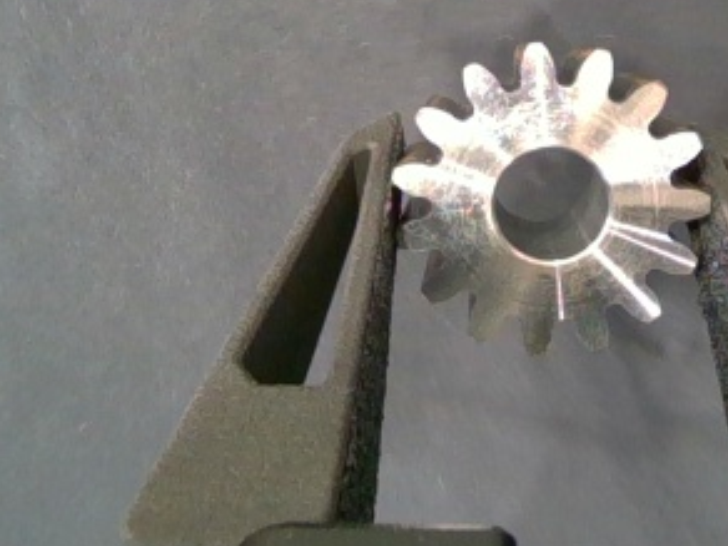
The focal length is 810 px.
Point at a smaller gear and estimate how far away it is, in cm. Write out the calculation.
Location: (479, 233)
Opposite edges: (531, 43), (567, 320)
Size in the image = √((567 - 531)² + (320 - 43)²) = 279 px
True size ≈ 3.7 cm
Distance from the camera = focal length × true size / size in the image = 810 × 3.7 / 279 = 10.7 cm
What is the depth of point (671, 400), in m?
0.175
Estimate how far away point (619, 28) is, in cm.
16.4
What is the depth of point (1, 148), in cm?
17.6
